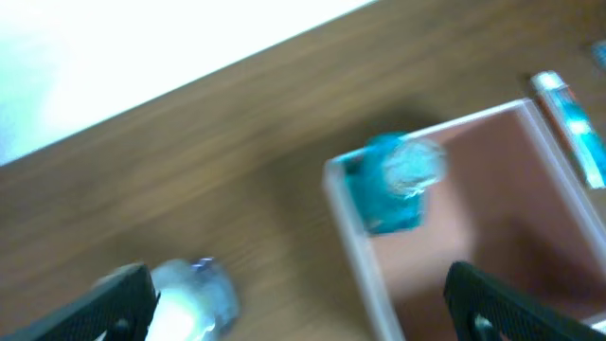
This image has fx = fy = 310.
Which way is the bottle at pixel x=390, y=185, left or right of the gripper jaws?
right
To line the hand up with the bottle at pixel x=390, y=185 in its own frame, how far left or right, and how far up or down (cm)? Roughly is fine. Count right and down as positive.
6, 3
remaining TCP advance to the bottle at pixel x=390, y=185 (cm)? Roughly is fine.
11
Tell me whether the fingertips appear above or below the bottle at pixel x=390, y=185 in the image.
below
